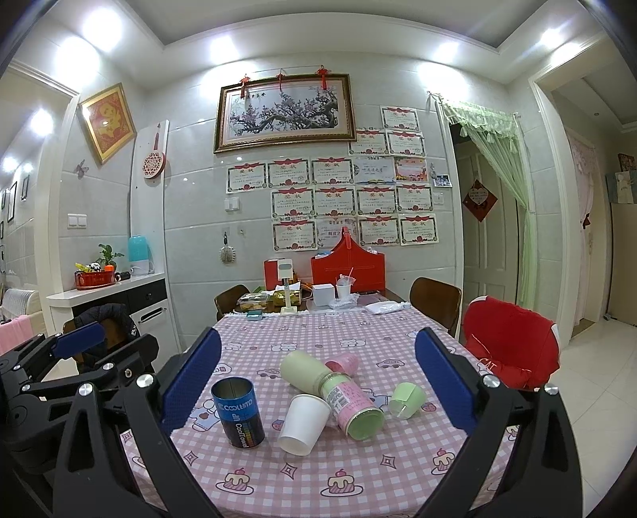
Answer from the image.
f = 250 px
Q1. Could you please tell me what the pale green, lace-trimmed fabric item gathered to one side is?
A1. A curtain in a doorway

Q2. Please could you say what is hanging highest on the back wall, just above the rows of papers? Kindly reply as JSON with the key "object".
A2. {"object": "framed picture of a blossoming tree"}

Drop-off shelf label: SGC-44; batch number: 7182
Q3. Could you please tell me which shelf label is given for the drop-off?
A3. The drop-off shelf label is SGC-44.

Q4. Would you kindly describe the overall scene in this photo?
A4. The photo shows a bright indoor room with a table in the middle, where several cups and cylindrical containers are gathered. Many certificates and a framed picture hang on the pale wall behind it, and chairs stand around the table. Dark gripper arms with blue pads reach in from both sides of the view.

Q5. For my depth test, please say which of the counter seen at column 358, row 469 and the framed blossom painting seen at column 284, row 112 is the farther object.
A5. framed blossom painting

